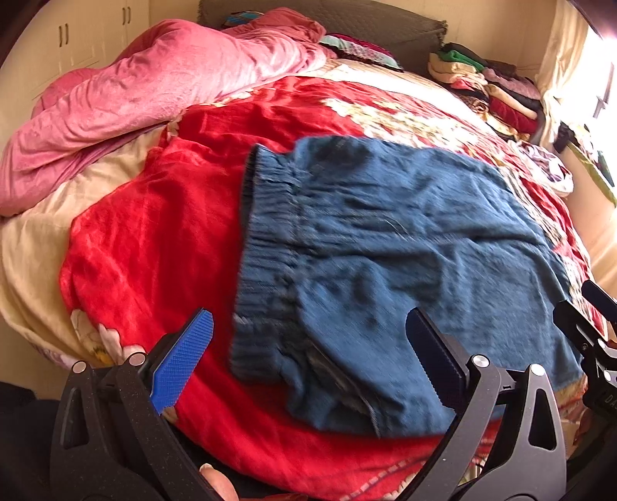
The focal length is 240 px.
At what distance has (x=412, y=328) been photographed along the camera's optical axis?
0.099m

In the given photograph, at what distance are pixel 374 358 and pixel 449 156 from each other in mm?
314

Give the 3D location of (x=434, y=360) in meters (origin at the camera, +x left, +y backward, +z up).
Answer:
(-0.050, -0.077, -0.046)

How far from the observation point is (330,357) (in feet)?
0.398

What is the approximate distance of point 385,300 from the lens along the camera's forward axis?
0.495 ft

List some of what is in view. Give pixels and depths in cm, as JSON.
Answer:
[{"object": "red floral blanket", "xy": [154, 231], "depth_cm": 18.5}]

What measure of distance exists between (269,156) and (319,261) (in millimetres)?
125

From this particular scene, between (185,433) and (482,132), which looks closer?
(185,433)

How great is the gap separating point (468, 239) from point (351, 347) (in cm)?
16.9

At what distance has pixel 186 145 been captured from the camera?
27.0cm

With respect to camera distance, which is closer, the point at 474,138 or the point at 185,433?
the point at 185,433

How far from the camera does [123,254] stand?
0.167 metres

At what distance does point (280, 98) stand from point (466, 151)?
386 millimetres

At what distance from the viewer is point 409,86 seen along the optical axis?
2.541ft

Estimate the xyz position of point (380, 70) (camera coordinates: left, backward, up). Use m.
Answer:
(-0.432, -1.084, 1.050)

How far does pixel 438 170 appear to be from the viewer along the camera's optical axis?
0.284 meters

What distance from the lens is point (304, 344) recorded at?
5.03 inches

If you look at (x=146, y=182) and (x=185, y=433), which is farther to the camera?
(x=146, y=182)
